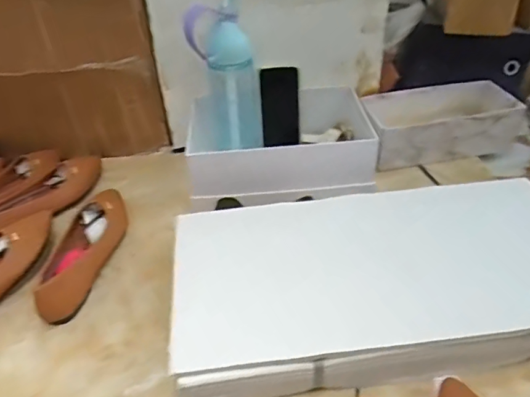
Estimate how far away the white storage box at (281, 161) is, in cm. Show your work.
Edge pixels: (185, 153), (378, 138)
Actual size across the view ≈ 34.3 cm
Apparent size = √((378 − 185)² + (153 − 138)²) = 194 px
Focal length ≈ 460 px
Distance = focal length × actual size / apparent size = 460 × 34.3 / 194 = 81.3 cm
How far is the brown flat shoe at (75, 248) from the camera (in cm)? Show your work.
Edge pixels: (119, 192), (43, 320)
Actual size across the view ≈ 21.9 cm
Apparent size = √((119 − 43)² + (320 − 192)²) = 149 px
Distance = focal length × actual size / apparent size = 460 × 21.9 / 149 = 67.6 cm
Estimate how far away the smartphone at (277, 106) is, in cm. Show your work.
Edge pixels: (278, 67), (282, 146)
Actual size across the view ≈ 14.5 cm
Apparent size = √((282 − 278)² + (146 − 67)²) = 79 px
Distance = focal length × actual size / apparent size = 460 × 14.5 / 79 = 84.4 cm
